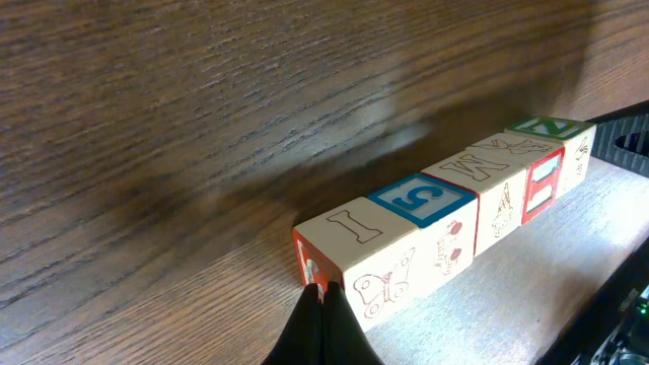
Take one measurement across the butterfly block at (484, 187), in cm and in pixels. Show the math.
Real span ≈ 3.9 cm
Edges: (462, 152), (511, 231)
Apparent span = sqrt((511 - 462)^2 + (231 - 152)^2) = 93 px
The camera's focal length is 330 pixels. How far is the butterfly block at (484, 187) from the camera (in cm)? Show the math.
Distance = focal length * real span / apparent span = 330 * 3.9 / 93 = 13.8 cm
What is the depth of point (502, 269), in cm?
22.0
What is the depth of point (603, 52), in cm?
20.5
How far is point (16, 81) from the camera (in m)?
0.065
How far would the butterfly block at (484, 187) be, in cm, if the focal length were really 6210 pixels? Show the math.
Distance = focal length * real span / apparent span = 6210 * 3.9 / 93 = 260.4 cm
